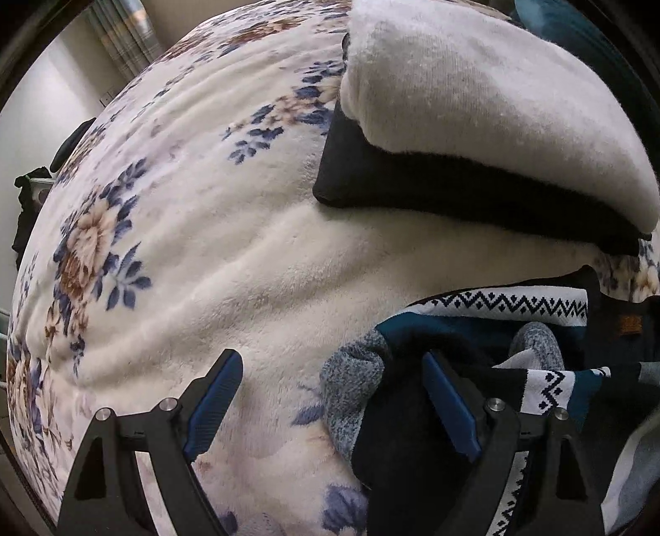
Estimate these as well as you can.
Q: is the floral blanket at (229,248) closer than 0.08 meters to the camera
Answer yes or no.
A: No.
Q: is point (225,325) closer than 0.1 meters to the camera
Answer yes or no.
A: No.
Q: is point (471,244) closer than 0.11 meters to the camera
Answer yes or no.
A: No.
Q: is point (249,121) closer than 0.1 meters to the camera
Answer yes or no.
A: No.
Q: is point (165,122) closer than 0.1 meters to the camera
Answer yes or no.
A: No.
Q: is point (293,187) closer than 0.38 meters to the camera
Answer yes or no.
A: Yes.
Q: which is deeper point (349,306) or point (138,199)
A: point (138,199)
